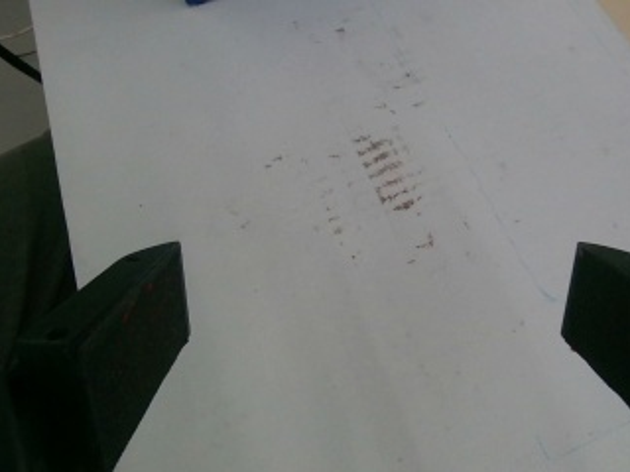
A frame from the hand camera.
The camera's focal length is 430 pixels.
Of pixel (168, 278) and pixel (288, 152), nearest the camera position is pixel (168, 278).
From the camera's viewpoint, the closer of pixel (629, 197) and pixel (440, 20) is pixel (629, 197).
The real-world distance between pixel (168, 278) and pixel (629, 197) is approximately 36.2 centimetres.
